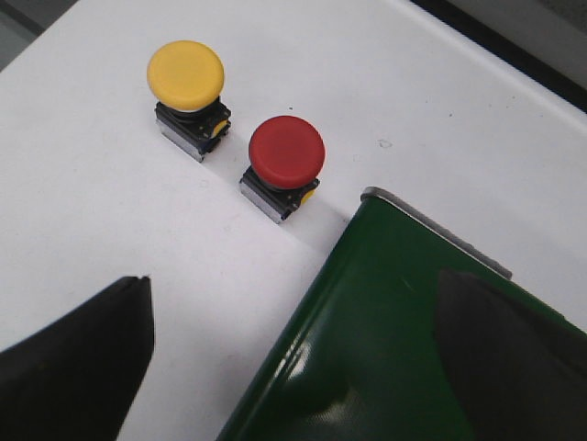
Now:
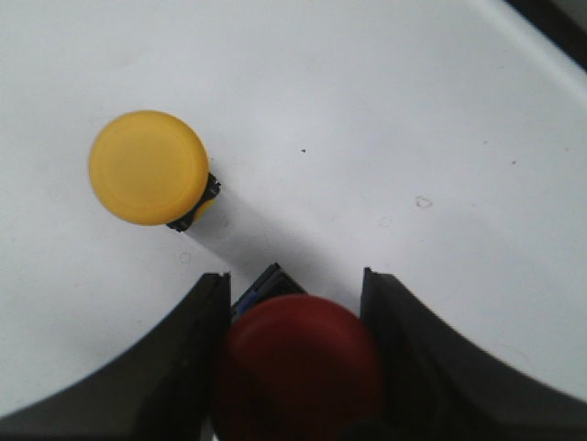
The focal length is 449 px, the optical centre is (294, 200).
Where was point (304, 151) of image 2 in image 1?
[291, 108]
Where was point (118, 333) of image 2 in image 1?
[153, 238]
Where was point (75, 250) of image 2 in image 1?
[121, 177]
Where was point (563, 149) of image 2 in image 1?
[487, 105]
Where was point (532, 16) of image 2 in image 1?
[452, 17]
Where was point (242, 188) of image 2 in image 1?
[246, 134]
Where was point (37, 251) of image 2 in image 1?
[92, 178]
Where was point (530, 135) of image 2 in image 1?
[460, 96]
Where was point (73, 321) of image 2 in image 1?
[119, 229]
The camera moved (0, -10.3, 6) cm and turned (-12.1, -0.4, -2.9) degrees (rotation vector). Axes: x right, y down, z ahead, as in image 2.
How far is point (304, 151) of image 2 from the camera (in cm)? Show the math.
In image 1: (291, 108)
Lens distortion: small
Without the rotation = (291, 108) rotated by (12.1, 0.4, 2.9) degrees = (302, 3)
Disparity in y = 3 - 151 = -148 px
Pixels from centre = 3 - 200 = -197 px
Depth = (focal length * move down - pixels from centre * move ahead) / disparity = (449 * (-10.3) - (-197) * 6) / (-148) = (-4624.7 - (-1182)) / (-148) = -3442.7 / (-148) = 23.3 cm
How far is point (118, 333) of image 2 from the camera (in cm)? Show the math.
In image 1: (153, 238)
Lens distortion: small
Without the rotation = (153, 238) rotated by (12.1, 0.4, 2.9) degrees = (156, 136)
Disparity in y = 136 - 333 = -197 px
Pixels from centre = 136 - 200 = -64 px
Depth = (focal length * move down - pixels from centre * move ahead) / disparity = (449 * (-10.3) - (-64) * 6) / (-197) = (-4624.7 - (-384)) / (-197) = -4240.7 / (-197) = 21.5 cm
